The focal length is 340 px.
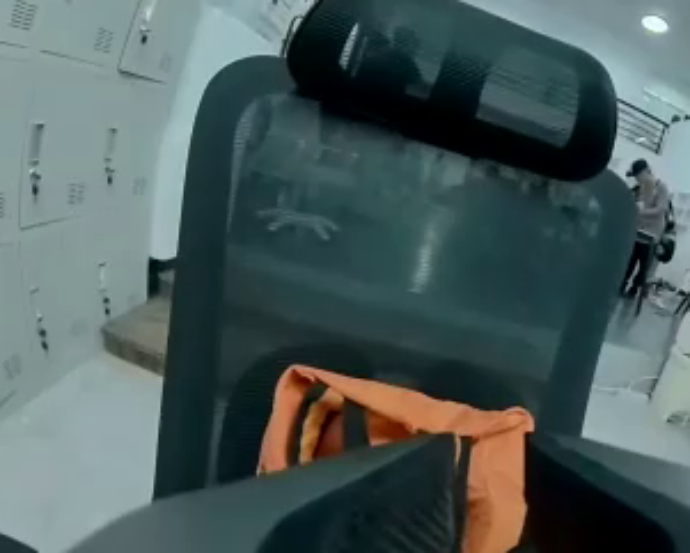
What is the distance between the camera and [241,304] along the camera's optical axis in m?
0.351

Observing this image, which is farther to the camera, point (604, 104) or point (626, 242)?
point (626, 242)

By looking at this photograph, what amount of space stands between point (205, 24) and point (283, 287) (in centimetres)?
142.9

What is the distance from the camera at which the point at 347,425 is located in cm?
25.0

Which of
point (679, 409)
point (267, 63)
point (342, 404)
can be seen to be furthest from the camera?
point (679, 409)

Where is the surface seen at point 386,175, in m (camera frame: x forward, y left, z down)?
(0.352, -0.038, -0.102)

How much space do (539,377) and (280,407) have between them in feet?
0.879

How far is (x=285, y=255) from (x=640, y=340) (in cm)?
237.6

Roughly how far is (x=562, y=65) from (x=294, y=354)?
41.0cm

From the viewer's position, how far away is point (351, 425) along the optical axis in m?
0.250

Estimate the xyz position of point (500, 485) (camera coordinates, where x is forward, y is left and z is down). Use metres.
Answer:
(0.244, -0.115, 0.177)

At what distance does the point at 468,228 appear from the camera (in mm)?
347

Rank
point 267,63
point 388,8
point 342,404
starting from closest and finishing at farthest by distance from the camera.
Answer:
point 342,404 → point 388,8 → point 267,63

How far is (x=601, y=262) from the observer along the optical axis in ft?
1.077

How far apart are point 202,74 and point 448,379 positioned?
5.125ft

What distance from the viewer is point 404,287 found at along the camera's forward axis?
35.0cm

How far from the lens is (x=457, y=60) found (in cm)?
30.7

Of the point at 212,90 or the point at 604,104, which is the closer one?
the point at 604,104

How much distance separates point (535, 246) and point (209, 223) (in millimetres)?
334

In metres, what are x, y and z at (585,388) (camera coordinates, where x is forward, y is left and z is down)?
(0.316, -0.258, 0.133)

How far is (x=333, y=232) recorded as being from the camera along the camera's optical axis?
35.4cm

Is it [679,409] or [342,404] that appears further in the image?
[679,409]

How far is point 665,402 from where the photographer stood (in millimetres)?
1269
